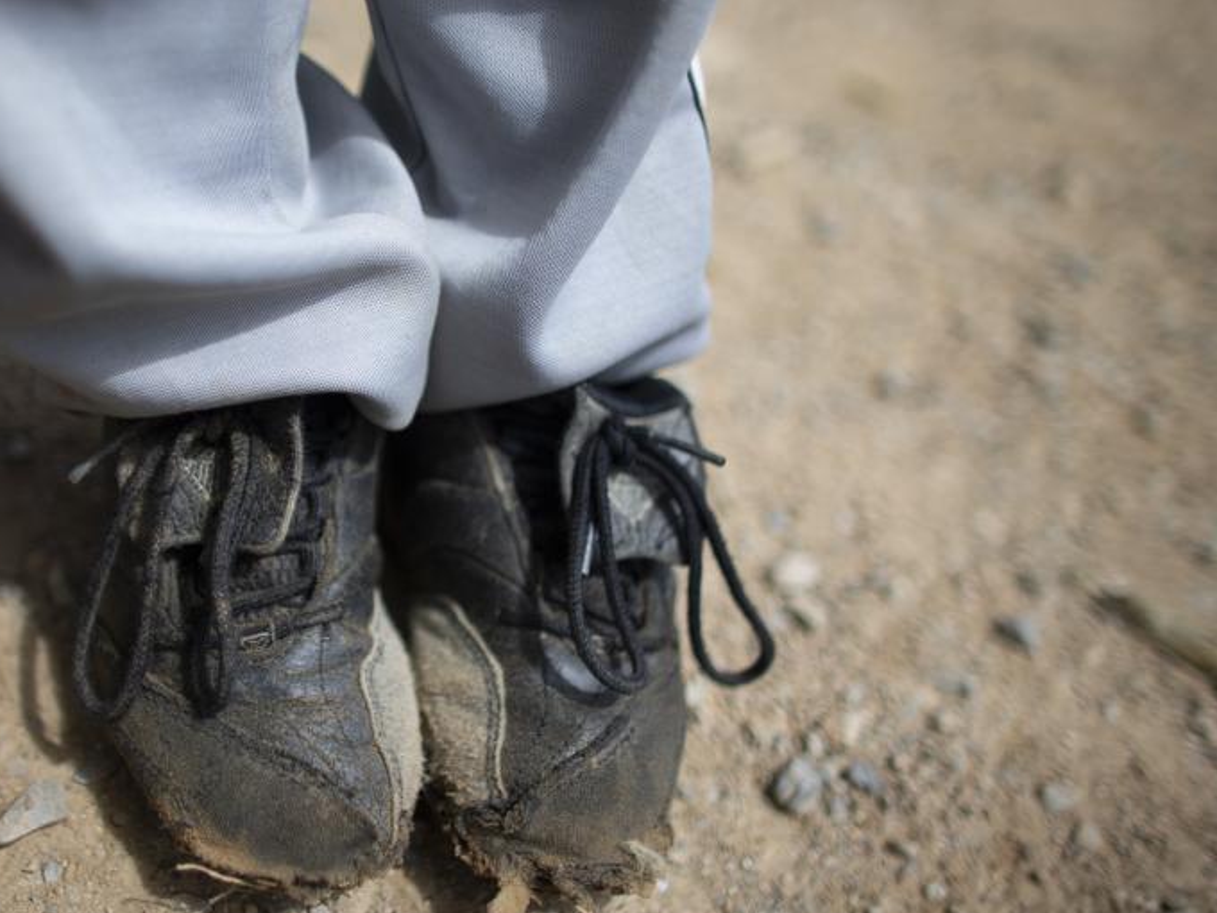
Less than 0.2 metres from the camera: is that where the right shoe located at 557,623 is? nope
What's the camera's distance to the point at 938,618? 0.462 metres
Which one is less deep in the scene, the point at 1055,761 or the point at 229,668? the point at 229,668
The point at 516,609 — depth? 0.368 metres
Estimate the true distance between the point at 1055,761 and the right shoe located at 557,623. 0.190 metres
